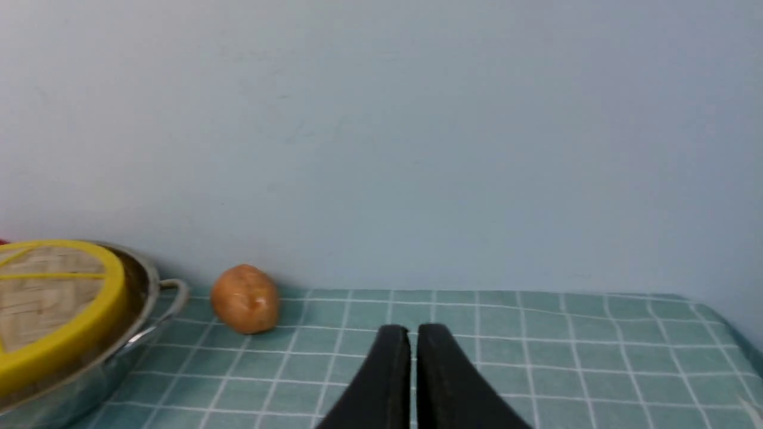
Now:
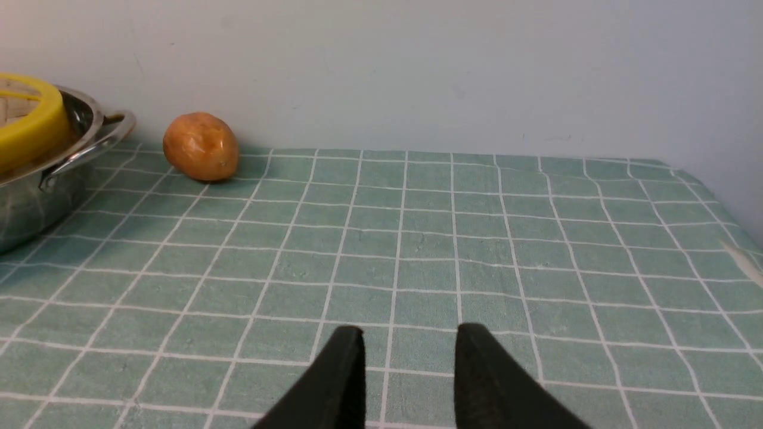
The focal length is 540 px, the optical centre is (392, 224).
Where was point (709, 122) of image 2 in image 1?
[723, 260]
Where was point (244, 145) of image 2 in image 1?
[284, 286]
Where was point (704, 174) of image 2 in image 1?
[723, 305]
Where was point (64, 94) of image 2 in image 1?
[125, 262]
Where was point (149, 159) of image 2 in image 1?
[197, 306]
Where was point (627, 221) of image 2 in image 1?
[646, 371]
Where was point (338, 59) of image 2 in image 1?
[366, 215]
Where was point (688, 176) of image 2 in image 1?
[707, 311]
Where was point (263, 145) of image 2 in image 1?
[301, 286]
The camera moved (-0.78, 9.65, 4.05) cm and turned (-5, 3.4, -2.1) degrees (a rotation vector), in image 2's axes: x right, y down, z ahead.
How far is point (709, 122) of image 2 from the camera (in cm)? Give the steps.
Same point in image 1: (723, 260)
Lens distortion: small
Corrected for the turn = (723, 260) rotated by (5, -3.4, 2.1) degrees = (679, 223)
Disparity in y = 223 - 122 = 101 px
Pixels from centre = 223 - 224 = -1 px
Depth = (focal length × move down - pixels from centre × move ahead) / disparity = (540 × 9.65 - (-1) × 4.05) / 101 = (5211 - (-4.05)) / 101 = 5215.05 / 101 = 51.6 cm
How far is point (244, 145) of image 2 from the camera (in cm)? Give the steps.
Same point in image 1: (284, 286)
Lens distortion: small
Corrected for the turn = (284, 286) rotated by (5, -3.4, 2.1) degrees = (250, 235)
Disparity in y = 235 - 145 = 90 px
Pixels from centre = 235 - 224 = 11 px
Depth = (focal length × move down - pixels from centre × move ahead) / disparity = (540 × 9.65 - 11 × 4.05) / 90 = (5211 - 44.55) / 90 = 5166.45 / 90 = 57.4 cm
